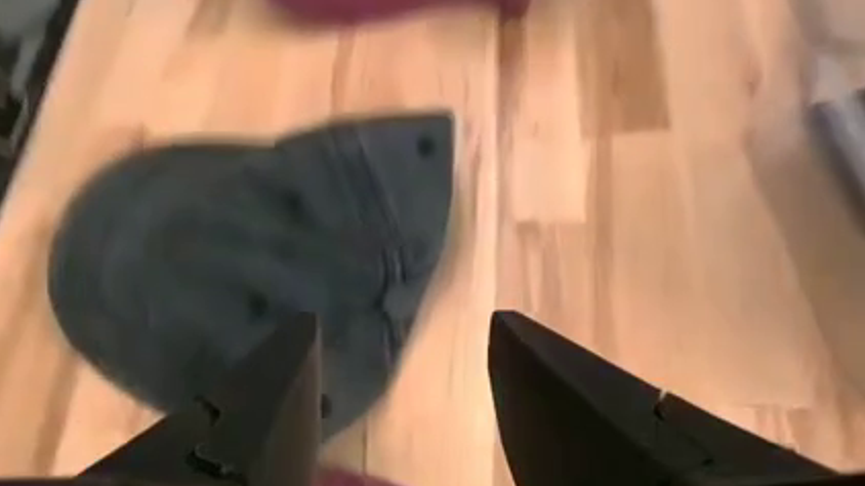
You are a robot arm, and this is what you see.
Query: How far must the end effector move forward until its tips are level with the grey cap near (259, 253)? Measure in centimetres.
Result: About 19.6 cm
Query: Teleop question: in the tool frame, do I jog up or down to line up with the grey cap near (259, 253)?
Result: Down
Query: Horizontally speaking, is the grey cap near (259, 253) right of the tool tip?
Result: No
